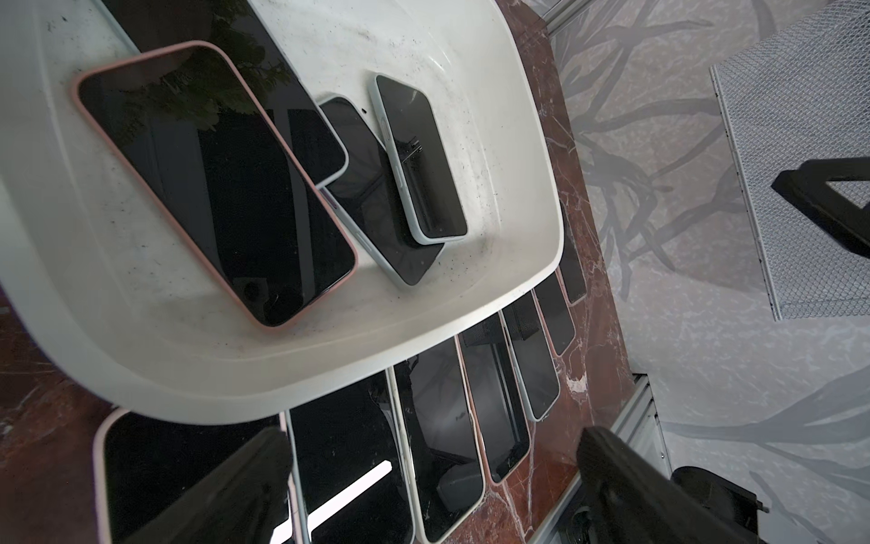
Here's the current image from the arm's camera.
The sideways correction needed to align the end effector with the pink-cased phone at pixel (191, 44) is 133 millimetres left.
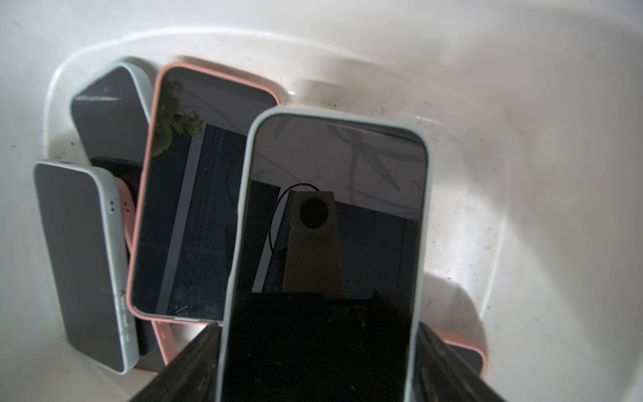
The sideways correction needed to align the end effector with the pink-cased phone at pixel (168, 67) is 86 millimetres left.
